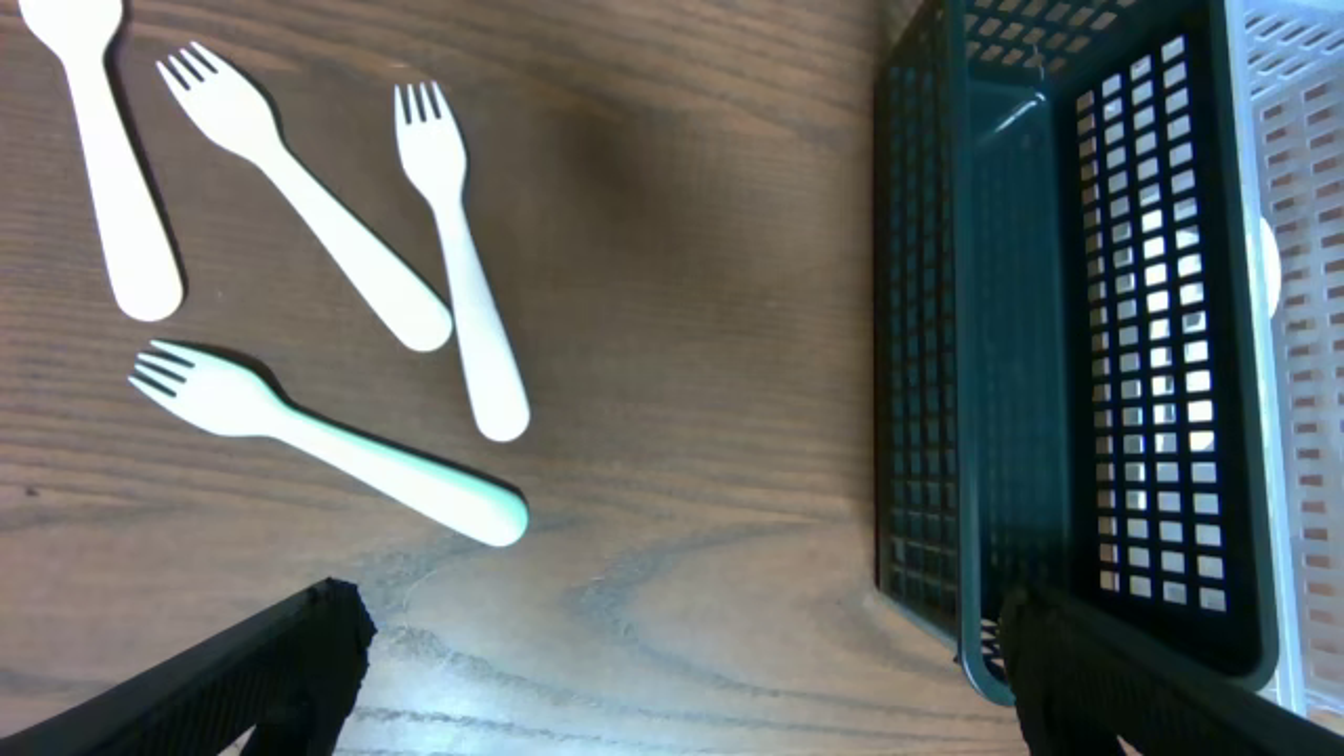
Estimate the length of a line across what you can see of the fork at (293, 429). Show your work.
Physical size ≈ 15.8 cm
Edges: (137, 360), (521, 531)
Apparent size = √((521 − 137)² + (531 − 360)²) = 420 px
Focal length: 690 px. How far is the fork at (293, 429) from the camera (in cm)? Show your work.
Distance = focal length × physical size / apparent size = 690 × 15.8 / 420 = 26.0 cm
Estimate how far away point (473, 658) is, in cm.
26.6
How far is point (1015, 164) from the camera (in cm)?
34.6
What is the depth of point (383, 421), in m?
0.271
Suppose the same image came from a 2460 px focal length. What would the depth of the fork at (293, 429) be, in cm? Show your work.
Distance = focal length × physical size / apparent size = 2460 × 15.8 / 420 = 92.5 cm
